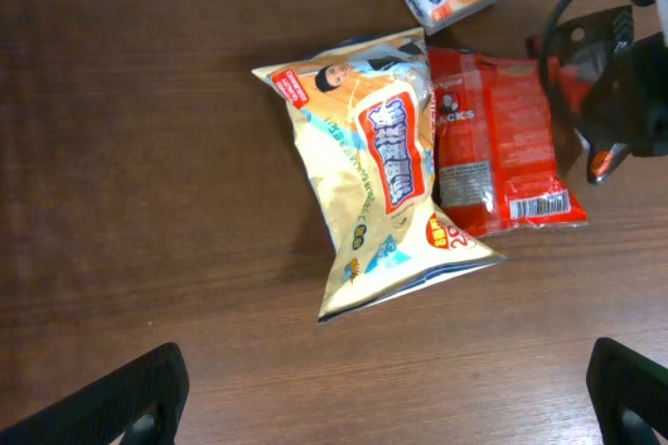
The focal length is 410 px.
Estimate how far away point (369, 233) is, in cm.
28.7
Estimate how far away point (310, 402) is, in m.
0.313
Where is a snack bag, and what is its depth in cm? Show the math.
Pixel: (357, 93)
Edge pixels: (332, 49), (412, 290)
Size in the image = sqrt((412 - 332)^2 + (290 - 49)^2) = 254 px
True size ≈ 18.2 cm
Distance from the camera = focal length * true size / size in the image = 410 * 18.2 / 254 = 29.4 cm
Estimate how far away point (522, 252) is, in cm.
34.3
